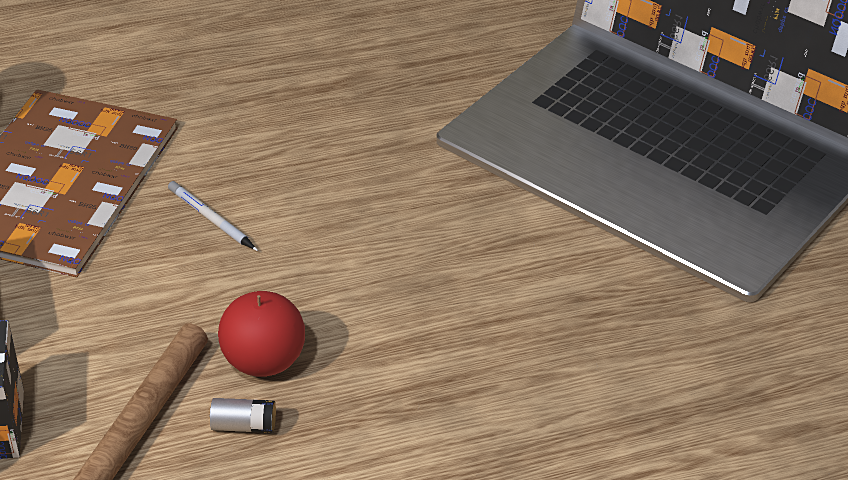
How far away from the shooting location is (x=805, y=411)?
1413 millimetres

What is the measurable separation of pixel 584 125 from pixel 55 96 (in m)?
0.52

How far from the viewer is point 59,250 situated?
1531 millimetres

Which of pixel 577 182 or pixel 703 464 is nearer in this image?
pixel 703 464

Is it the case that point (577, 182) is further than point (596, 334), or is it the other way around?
point (577, 182)

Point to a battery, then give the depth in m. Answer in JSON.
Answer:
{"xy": [242, 415], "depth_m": 1.375}

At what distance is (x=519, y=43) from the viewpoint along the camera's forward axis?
1784mm

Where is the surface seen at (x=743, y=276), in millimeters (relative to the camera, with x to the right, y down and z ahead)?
(280, 32, 1512)

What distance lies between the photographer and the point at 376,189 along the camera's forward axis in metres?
1.61

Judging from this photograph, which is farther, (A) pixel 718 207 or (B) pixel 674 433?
(A) pixel 718 207

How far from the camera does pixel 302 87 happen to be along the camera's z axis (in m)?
1.73

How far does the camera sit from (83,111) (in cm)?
167.7

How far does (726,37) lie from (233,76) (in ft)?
1.61

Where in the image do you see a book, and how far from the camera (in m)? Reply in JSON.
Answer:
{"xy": [71, 176], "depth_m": 1.606}

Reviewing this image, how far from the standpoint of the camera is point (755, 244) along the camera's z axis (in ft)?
5.06

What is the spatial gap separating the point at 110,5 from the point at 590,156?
1.820 feet

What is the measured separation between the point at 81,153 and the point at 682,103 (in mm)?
583

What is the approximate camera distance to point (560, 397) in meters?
1.42

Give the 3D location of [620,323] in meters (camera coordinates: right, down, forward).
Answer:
(0.169, 0.072, 1.486)
